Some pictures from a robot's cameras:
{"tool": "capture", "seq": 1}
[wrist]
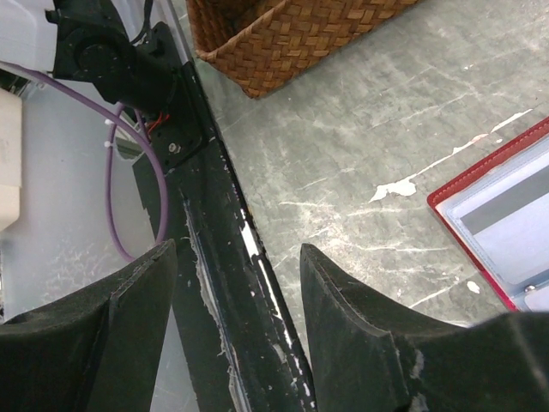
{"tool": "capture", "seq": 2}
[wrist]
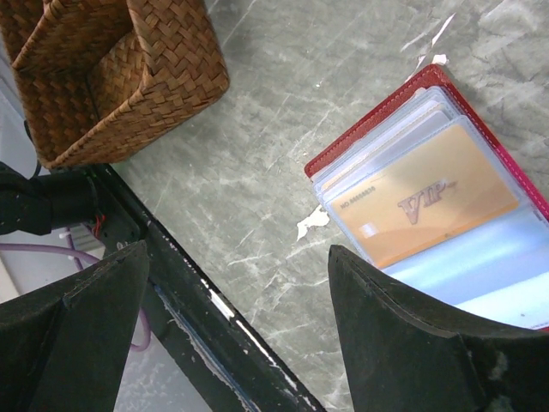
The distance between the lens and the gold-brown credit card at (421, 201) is 215 mm.
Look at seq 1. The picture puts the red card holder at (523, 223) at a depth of 225 mm.
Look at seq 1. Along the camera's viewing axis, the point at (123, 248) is 440 mm out.
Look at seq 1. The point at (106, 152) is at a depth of 481 mm.
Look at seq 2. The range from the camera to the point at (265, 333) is 330 mm.
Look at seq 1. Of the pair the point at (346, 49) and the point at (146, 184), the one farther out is the point at (146, 184).
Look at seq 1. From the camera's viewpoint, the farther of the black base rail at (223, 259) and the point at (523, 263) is the black base rail at (223, 259).
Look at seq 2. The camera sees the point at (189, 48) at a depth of 270 mm.
